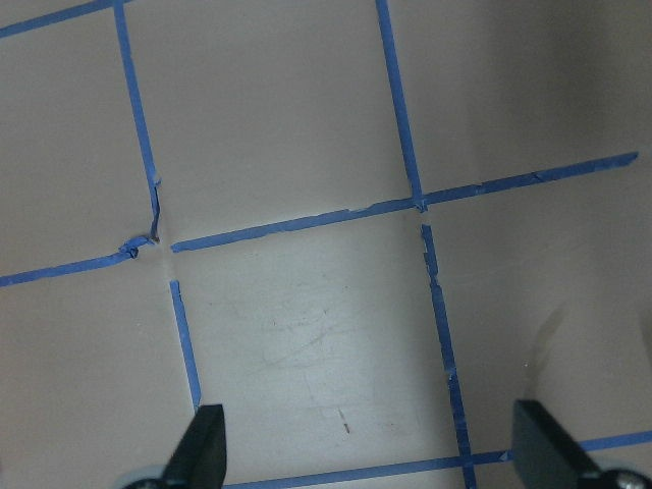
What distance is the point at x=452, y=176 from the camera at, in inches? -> 16.4 inches
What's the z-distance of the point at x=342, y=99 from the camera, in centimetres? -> 42.0 centimetres
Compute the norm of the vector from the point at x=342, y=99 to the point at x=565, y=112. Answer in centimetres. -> 18.9 centimetres
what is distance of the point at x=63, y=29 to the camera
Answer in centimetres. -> 43.9 centimetres
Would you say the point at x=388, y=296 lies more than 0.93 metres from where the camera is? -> no
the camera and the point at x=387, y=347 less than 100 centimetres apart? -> yes
